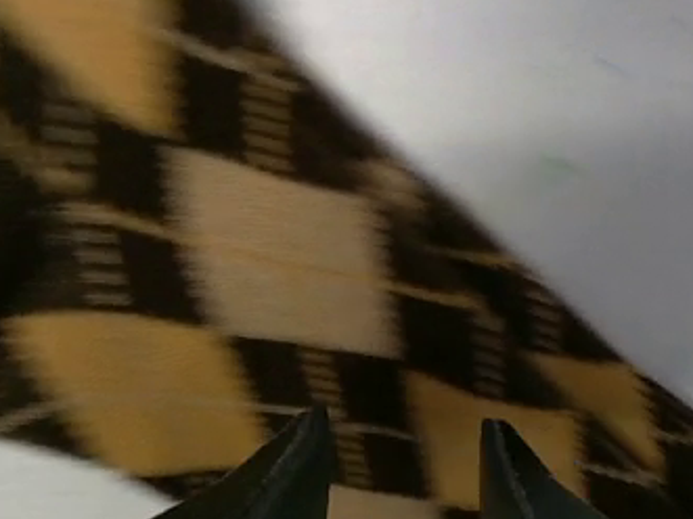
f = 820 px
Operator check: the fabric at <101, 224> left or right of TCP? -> Left.
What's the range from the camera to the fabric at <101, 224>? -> Approximately 15.1 centimeters.
